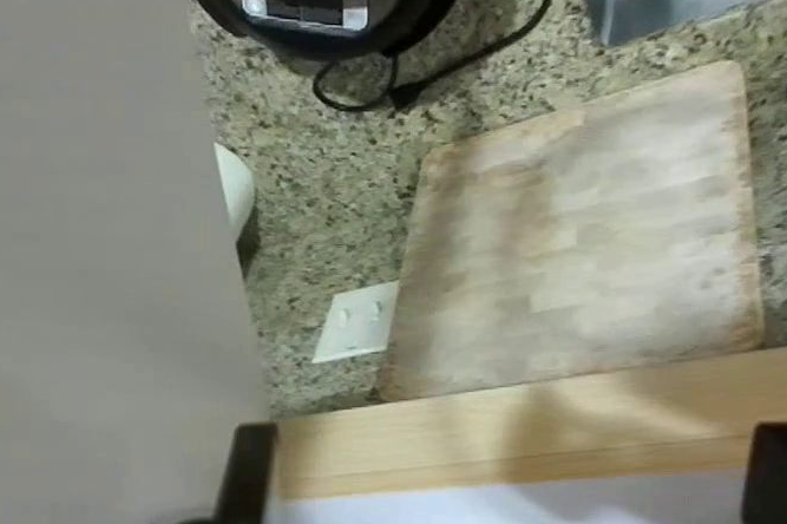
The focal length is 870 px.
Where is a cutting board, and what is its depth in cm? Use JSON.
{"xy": [579, 256], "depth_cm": 87.4}
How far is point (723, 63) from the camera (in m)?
0.921
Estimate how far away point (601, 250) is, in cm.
86.3
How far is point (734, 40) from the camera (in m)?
0.903
